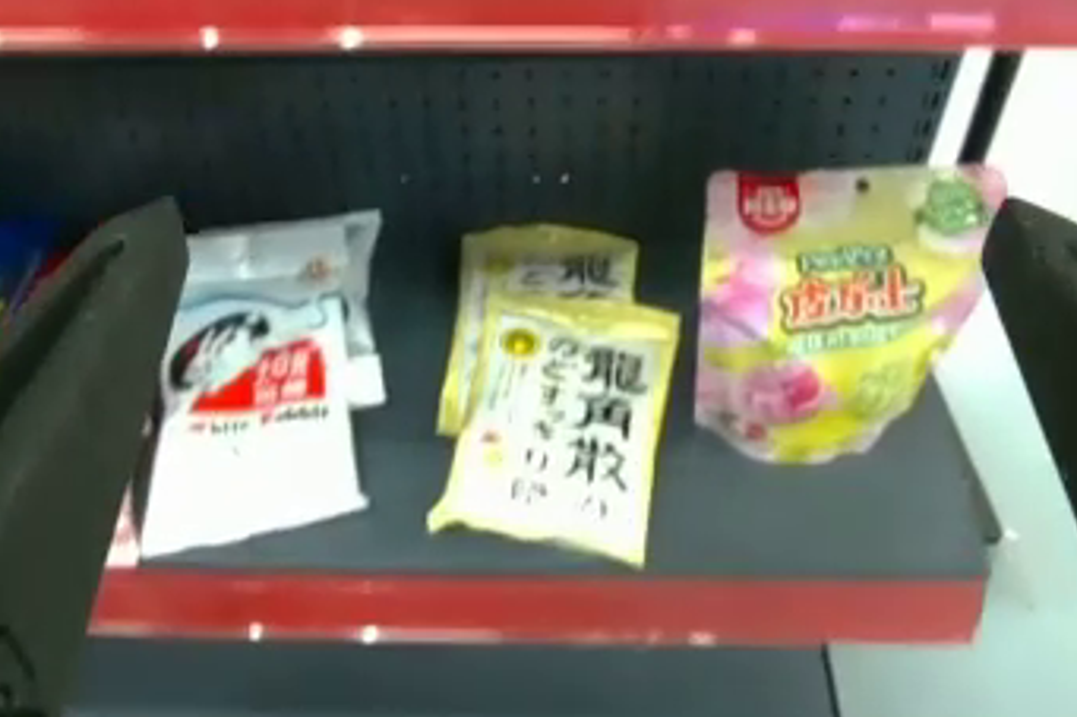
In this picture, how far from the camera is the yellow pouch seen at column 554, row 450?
Depth: 25.8 inches.

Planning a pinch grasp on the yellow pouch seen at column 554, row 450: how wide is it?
Just about 4.8 inches.

